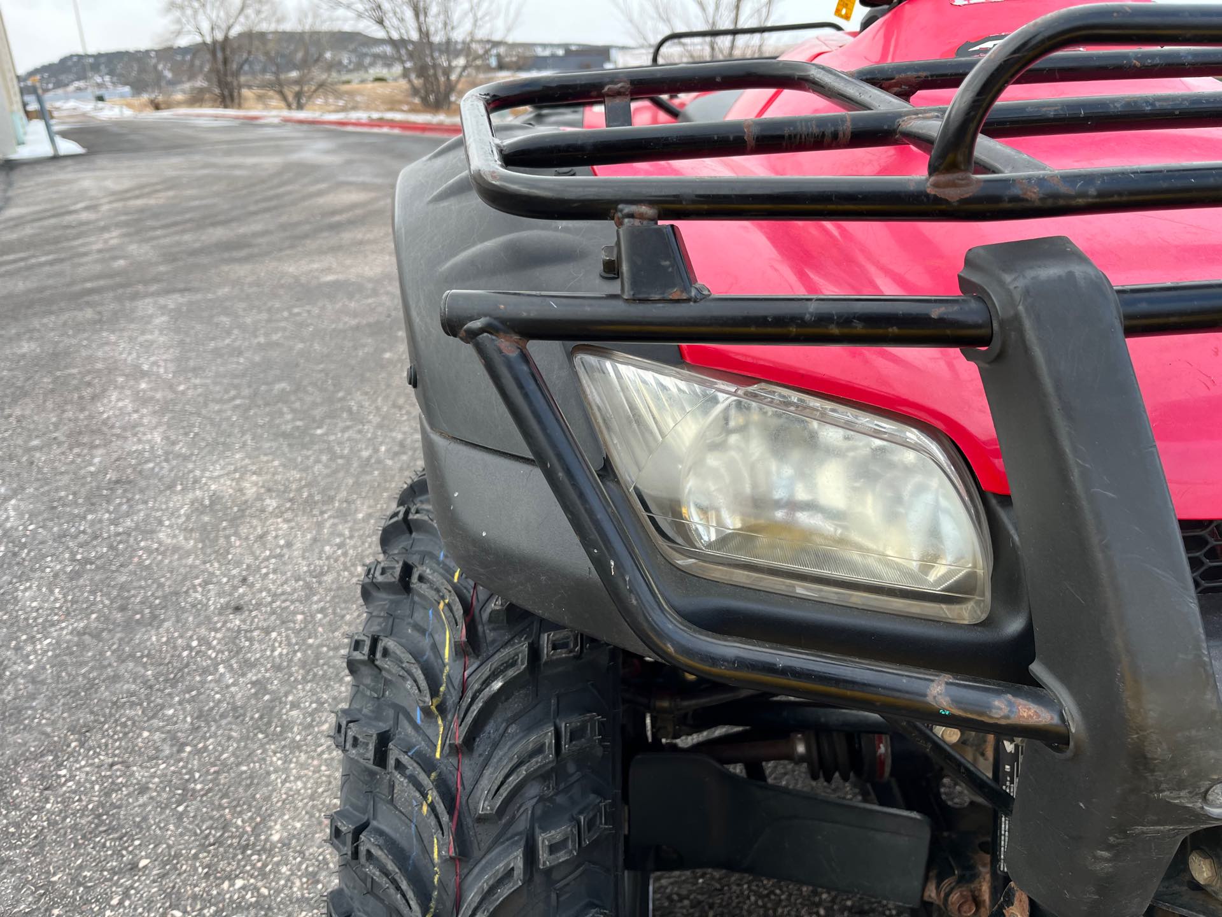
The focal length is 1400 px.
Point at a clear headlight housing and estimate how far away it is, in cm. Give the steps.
Pixel: (793, 488)
Endpoints: (588, 404), (988, 572)
Size in the image = √((988 − 588)² + (572 − 404)²) = 434 px
Physical size ≈ 25.0 cm
Distance = focal length × physical size / size in the image = 1400 × 25.0 / 434 = 80.6 cm
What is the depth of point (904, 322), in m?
0.797
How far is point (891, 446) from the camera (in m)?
0.808
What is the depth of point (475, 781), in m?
0.824
